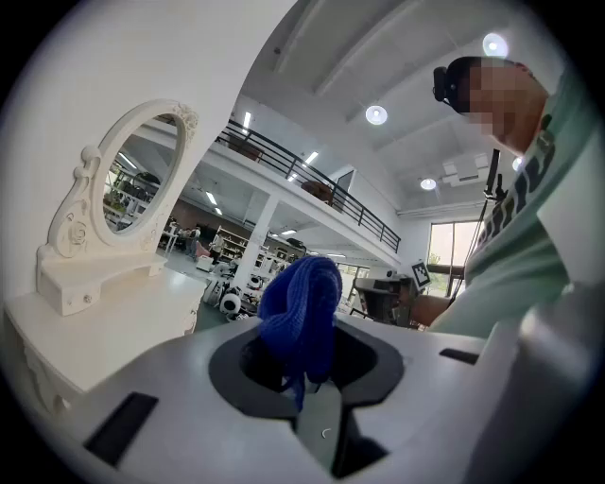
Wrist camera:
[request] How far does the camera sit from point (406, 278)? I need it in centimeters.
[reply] I'd say 27.7 centimeters.
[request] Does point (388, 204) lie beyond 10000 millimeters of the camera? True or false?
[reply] False
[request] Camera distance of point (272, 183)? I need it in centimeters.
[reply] Somewhere near 299.9 centimeters.
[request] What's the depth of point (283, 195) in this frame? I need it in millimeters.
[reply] Close to 3098 millimeters.
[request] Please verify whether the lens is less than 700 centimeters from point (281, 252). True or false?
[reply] True
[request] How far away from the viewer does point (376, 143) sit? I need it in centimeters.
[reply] Estimated at 397.4 centimeters.
